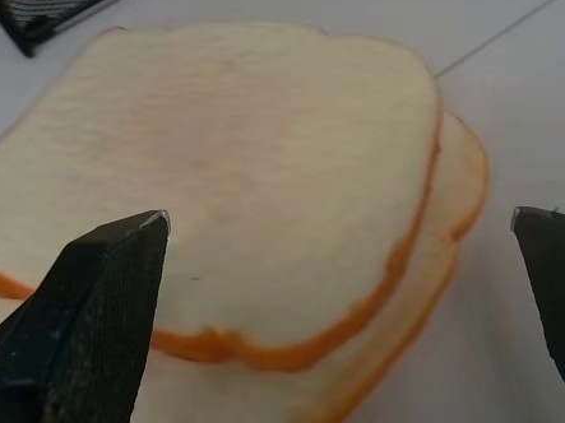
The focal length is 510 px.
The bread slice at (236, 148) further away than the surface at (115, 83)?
no
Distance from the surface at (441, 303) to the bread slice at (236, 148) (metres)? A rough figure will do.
about 0.07 m
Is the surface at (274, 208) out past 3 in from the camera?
yes
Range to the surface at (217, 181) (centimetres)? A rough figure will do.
about 14 cm
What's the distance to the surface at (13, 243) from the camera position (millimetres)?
about 144 mm
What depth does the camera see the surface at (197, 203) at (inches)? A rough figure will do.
about 5 in
